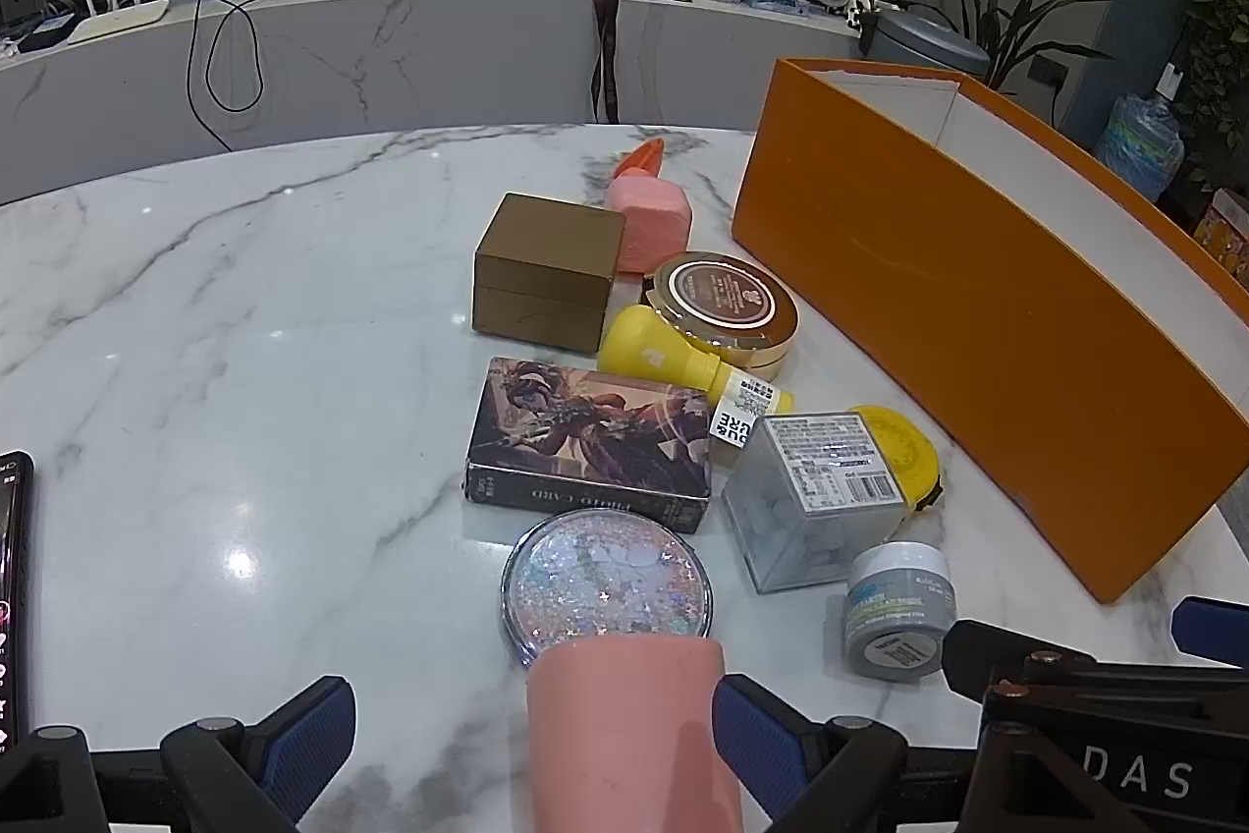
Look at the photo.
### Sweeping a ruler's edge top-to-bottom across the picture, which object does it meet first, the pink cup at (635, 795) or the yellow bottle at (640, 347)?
The yellow bottle

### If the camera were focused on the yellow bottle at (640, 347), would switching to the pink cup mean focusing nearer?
Yes

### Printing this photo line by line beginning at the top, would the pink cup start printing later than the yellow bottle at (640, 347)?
Yes

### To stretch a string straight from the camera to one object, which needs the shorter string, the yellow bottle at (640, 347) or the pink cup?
The pink cup

